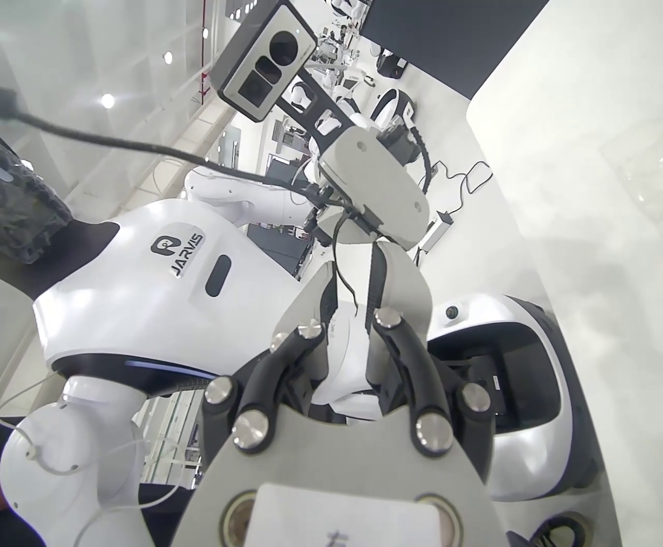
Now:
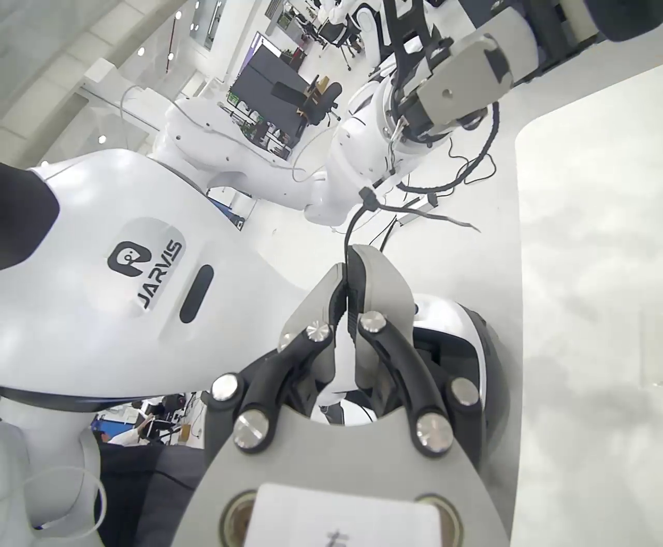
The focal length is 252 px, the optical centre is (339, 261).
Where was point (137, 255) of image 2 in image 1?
[170, 242]
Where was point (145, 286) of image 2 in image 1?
[176, 261]
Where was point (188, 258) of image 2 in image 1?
[207, 245]
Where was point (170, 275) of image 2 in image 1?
[195, 254]
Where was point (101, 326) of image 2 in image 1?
[146, 292]
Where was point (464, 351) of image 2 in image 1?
[526, 338]
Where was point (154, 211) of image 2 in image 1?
[182, 219]
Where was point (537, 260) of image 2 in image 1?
[513, 185]
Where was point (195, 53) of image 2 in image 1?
hidden
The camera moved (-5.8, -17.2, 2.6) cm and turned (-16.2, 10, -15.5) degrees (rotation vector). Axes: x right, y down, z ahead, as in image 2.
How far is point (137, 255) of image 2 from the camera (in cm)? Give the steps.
Same point in image 1: (170, 242)
Lens distortion: too large to triangulate
Estimated depth ~ 23.3 cm
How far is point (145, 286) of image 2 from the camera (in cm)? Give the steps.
Same point in image 1: (176, 261)
Lens distortion: too large to triangulate
Estimated depth ~ 23.3 cm
